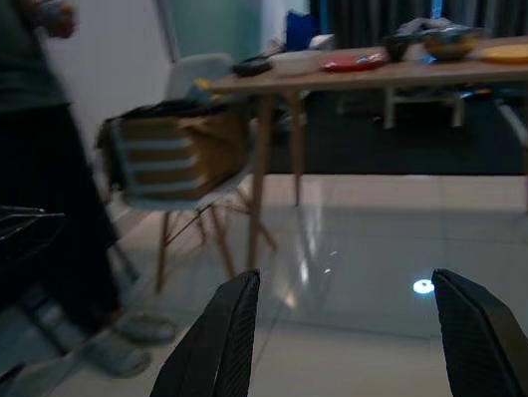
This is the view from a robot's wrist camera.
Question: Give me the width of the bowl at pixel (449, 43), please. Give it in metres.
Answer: 0.087 metres.

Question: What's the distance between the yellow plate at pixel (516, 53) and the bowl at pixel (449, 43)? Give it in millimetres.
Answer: 163 millimetres.

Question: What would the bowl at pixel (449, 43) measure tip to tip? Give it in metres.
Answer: 0.137 metres.

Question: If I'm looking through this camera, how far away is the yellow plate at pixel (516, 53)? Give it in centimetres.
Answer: 98.7 centimetres.

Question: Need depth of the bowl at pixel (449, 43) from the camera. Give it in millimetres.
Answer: 1048 millimetres.

